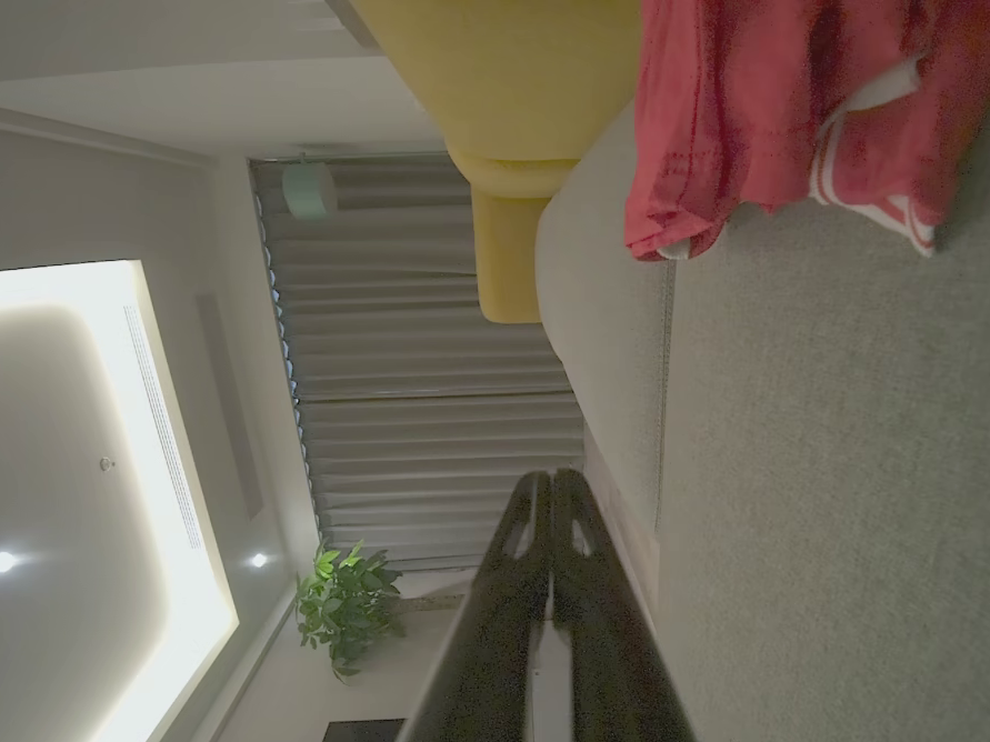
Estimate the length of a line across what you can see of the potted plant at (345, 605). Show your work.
True size ≈ 69.4 cm
Endpoints: (301, 642), (390, 570)
Size in the image = √((390 - 301)² + (642 - 570)²) = 114 px
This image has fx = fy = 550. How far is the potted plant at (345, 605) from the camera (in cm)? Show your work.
Distance = focal length · true size / size in the image = 550 · 69.4 / 114 = 334.8 cm
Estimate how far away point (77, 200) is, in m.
2.281
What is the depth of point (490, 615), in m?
0.072
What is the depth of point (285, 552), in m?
4.175
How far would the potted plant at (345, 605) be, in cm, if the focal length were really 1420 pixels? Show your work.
Distance = focal length · true size / size in the image = 1420 · 69.4 / 114 = 864.5 cm
